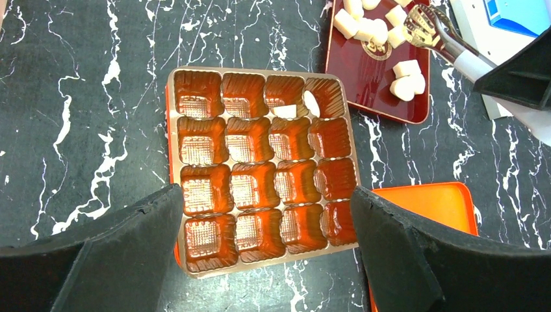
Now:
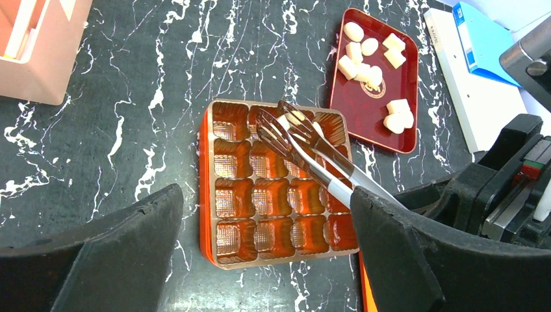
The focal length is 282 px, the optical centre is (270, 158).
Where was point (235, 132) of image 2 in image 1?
[210, 108]
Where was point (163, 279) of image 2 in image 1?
on the gripper
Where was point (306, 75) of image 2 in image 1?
[296, 35]
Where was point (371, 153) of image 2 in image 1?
[376, 125]
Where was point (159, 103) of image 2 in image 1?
[115, 77]
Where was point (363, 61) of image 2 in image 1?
[364, 15]
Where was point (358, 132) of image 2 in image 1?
[360, 101]
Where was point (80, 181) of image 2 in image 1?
[19, 177]
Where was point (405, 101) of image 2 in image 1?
[415, 62]
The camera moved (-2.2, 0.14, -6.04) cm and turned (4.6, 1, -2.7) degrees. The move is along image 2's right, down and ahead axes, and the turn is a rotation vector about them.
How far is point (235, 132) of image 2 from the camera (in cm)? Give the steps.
In image 1: (210, 108)
Lens distortion: small
Without the rotation = (210, 108) rotated by (-4.6, -1, 2.7) degrees = (207, 128)
Parallax in x = 207 - 235 = -28 px
Pixels from centre = 207 - 270 = -63 px
Depth = (focal length · move right - pixels from centre · move ahead) / parallax = (282 · (-2.2) - (-63) · (-6.04)) / (-28) = (-620.4 - 380.52) / (-28) = -1000.92 / (-28) = 35.7 cm
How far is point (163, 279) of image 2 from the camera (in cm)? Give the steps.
In image 1: it moves with the camera, so can't triangulate
Estimated depth ≈ 12.2 cm
